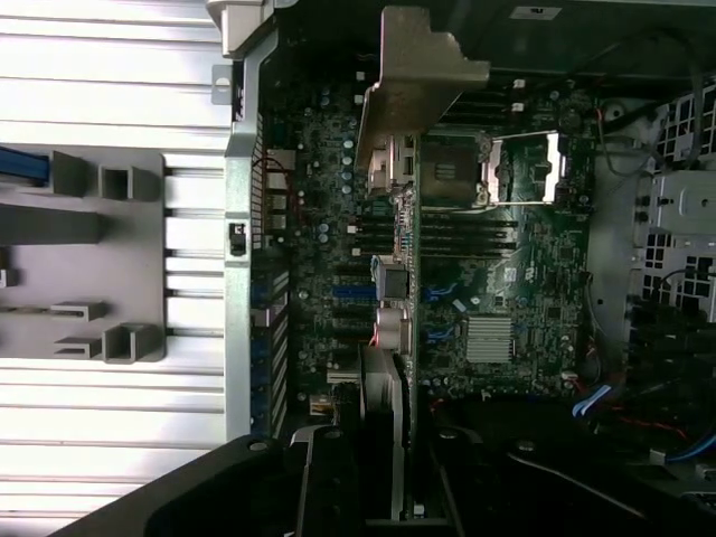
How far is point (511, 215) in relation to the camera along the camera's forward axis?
41.6 cm

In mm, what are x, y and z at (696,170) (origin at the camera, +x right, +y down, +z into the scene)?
(265, -81, 339)

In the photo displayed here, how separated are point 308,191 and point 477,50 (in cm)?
18.8

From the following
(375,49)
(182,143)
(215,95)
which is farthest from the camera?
(182,143)

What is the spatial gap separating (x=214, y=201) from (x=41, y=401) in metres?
0.274

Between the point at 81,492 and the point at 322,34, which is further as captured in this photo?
the point at 81,492

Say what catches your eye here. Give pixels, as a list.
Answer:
- gpu (410, 280)

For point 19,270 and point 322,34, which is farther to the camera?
point 19,270

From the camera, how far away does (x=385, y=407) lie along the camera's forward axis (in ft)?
0.420

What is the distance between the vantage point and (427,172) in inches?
16.16

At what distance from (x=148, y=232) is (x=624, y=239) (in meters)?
0.470

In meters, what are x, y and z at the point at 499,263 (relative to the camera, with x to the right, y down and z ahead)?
(0.136, -0.010, 0.420)

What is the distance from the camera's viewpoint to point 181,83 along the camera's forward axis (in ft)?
1.372

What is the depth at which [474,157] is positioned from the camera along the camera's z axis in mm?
409

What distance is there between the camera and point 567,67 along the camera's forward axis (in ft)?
1.261

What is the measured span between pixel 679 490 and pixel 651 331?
12.1 centimetres

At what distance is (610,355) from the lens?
435 mm

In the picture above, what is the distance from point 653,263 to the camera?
419 millimetres
